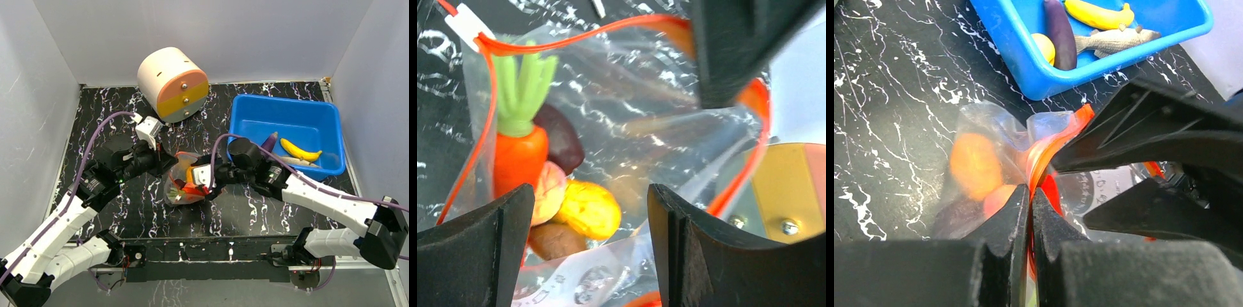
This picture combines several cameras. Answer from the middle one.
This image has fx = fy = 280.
Which is the far one, the point at (775, 132) or the point at (447, 284)?
A) the point at (447, 284) B) the point at (775, 132)
Answer:
B
The point at (737, 223) is how far from the camera?
A) 2223 mm B) 765 mm C) 1304 mm D) 449 mm
Answer:
D
need distance the point at (421, 120) to the point at (794, 116)
A) 739 mm B) 279 mm C) 454 mm
Answer:
A
In the actual world, the point at (808, 88) is how far from the point at (737, 223)?
A) 719 mm B) 431 mm
Answer:
B
How far does the point at (794, 116) lie from the point of view of this shot?
A) 2582 mm B) 677 mm C) 5042 mm D) 1322 mm
Answer:
B
how far away is the point at (808, 88) from the camera in this shot
A) 312 mm B) 674 mm
Answer:
B
If you measured from the camera, would the point at (692, 286) or the point at (421, 120) be closer?
A) the point at (692, 286) B) the point at (421, 120)
Answer:
A
What is the direct line distance between the point at (447, 284) and the point at (775, 132)?
A) 772 mm B) 471 mm
Answer:
A
